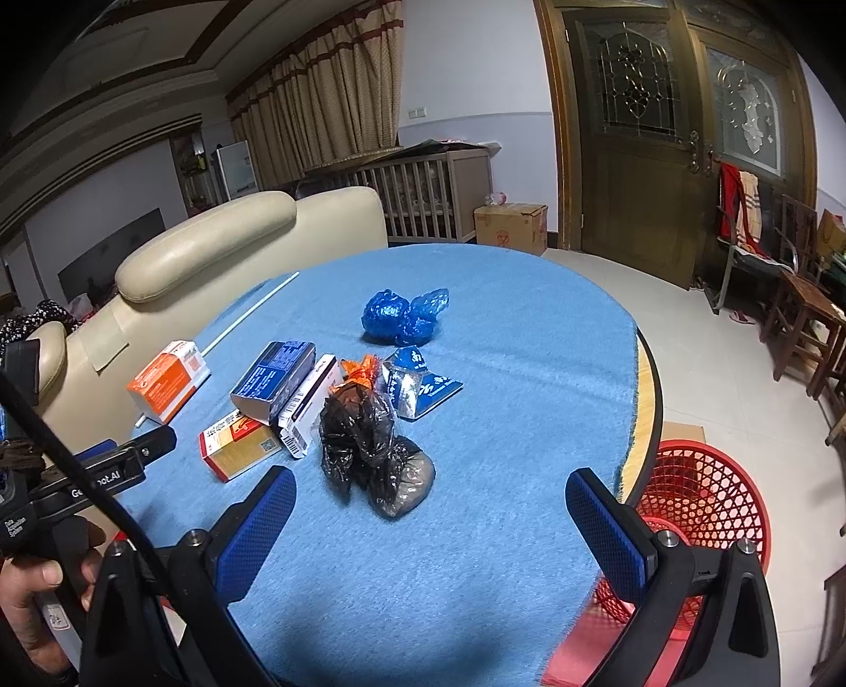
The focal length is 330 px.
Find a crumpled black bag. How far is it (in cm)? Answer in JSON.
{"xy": [370, 449], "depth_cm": 22.5}
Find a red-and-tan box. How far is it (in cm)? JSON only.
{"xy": [238, 442], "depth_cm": 28.5}
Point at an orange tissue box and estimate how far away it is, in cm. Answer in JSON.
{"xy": [169, 381], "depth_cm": 38.5}
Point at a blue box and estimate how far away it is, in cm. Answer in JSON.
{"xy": [273, 381], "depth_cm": 28.9}
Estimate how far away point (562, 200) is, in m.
2.121
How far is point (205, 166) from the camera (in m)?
3.055
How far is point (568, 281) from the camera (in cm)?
55.5
